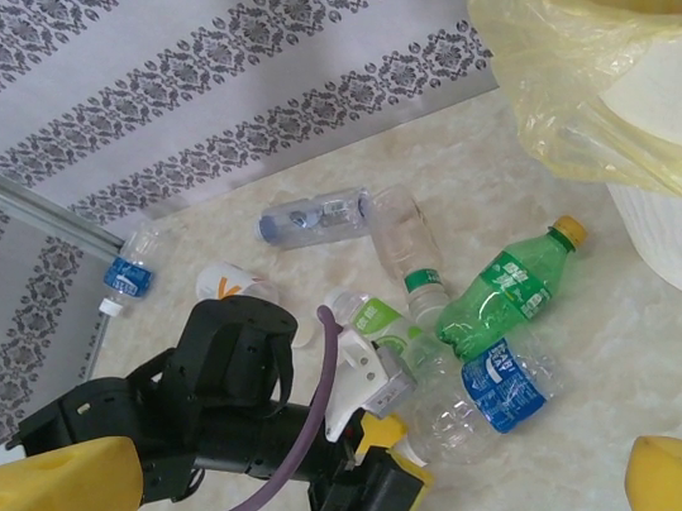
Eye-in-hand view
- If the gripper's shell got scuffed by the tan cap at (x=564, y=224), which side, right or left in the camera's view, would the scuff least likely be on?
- left
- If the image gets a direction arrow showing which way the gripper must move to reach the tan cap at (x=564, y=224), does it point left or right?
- right
